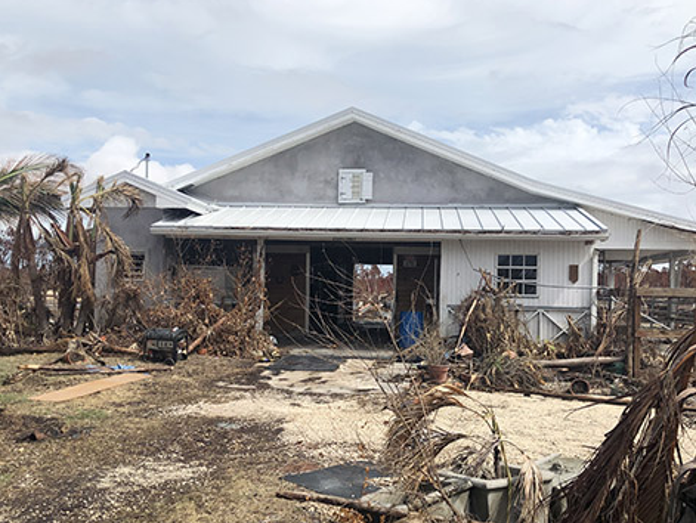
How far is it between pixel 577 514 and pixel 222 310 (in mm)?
12000

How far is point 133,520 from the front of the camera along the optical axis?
178 inches

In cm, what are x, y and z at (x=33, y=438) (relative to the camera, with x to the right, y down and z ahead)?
(-352, 198, 660)

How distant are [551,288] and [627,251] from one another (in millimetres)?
6395

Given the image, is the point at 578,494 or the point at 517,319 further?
the point at 517,319

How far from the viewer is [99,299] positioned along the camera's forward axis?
14.5 metres

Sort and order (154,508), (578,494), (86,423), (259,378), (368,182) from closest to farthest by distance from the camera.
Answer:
(578,494)
(154,508)
(86,423)
(259,378)
(368,182)

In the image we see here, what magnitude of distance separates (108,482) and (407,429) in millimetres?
3326

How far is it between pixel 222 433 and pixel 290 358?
6.24m

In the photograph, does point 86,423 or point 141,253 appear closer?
point 86,423

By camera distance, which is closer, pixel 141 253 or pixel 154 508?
pixel 154 508

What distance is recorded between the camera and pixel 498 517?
3580mm

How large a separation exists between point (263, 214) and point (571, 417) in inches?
387

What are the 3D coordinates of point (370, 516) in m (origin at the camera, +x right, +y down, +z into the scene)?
(0.13, 1.48, 3.40)

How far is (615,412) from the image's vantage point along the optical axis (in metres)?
8.70

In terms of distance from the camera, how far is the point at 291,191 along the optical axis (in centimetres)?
1686

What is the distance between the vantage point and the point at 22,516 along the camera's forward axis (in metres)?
4.56

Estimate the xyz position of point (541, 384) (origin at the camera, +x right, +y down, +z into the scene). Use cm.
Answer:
(341, 218, 1046)

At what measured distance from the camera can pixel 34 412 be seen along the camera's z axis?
7777 millimetres

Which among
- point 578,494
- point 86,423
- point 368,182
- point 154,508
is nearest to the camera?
point 578,494

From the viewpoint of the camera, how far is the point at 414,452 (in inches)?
130

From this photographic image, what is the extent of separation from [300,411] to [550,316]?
24.9 feet

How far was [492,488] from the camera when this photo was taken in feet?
11.5
